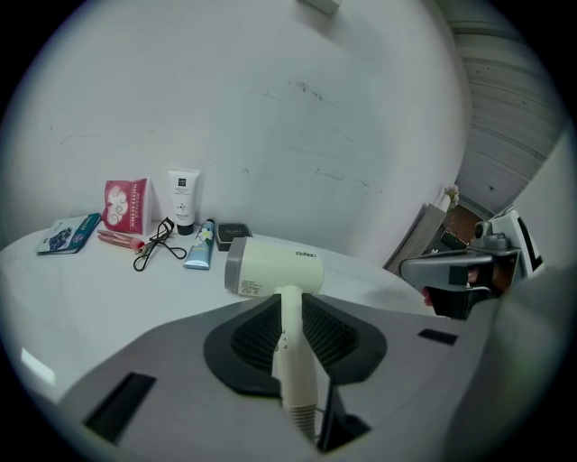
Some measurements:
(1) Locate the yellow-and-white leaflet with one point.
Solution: I don't see a yellow-and-white leaflet.
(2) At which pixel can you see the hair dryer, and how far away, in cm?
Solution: (271, 266), 14.2 centimetres
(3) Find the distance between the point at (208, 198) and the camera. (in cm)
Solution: 23.7 centimetres
